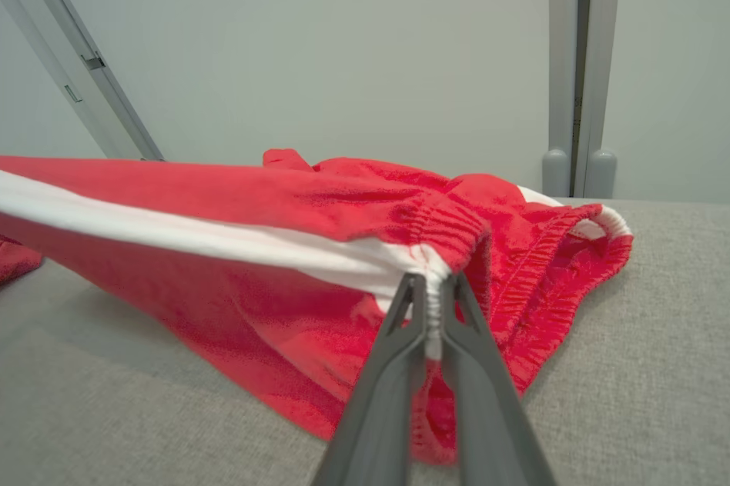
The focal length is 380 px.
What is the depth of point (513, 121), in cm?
59.3
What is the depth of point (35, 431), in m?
0.184
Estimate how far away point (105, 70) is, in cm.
82.7
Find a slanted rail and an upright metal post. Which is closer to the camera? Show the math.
Slanted rail: at (75, 65), depth: about 82.0 cm
Upright metal post: at (598, 74), depth: about 50.9 cm
Depths: 50.9 < 82.0
Closer to the camera: upright metal post
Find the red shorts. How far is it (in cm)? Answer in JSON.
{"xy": [236, 281], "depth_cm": 15.6}
